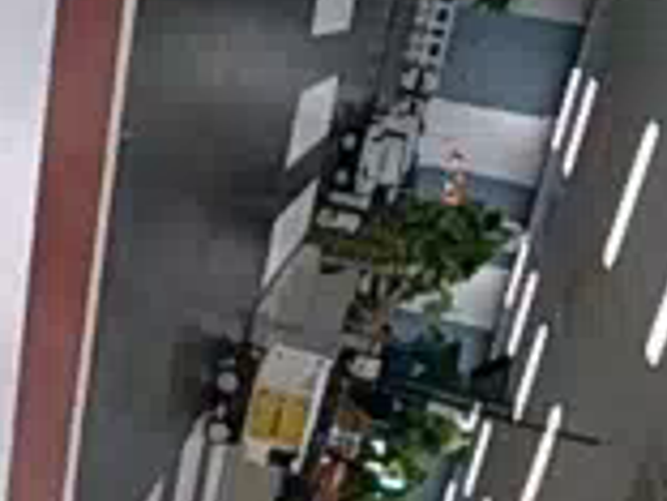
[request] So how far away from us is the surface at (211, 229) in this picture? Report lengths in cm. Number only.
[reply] 487.3
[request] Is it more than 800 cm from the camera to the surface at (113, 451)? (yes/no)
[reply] No.
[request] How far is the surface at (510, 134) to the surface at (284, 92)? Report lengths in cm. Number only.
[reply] 908.9
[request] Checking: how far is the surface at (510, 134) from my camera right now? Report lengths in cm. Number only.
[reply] 1469.8
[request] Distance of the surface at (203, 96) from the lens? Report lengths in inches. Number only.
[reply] 163.7
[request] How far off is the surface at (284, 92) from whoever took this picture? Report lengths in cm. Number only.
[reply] 609.9
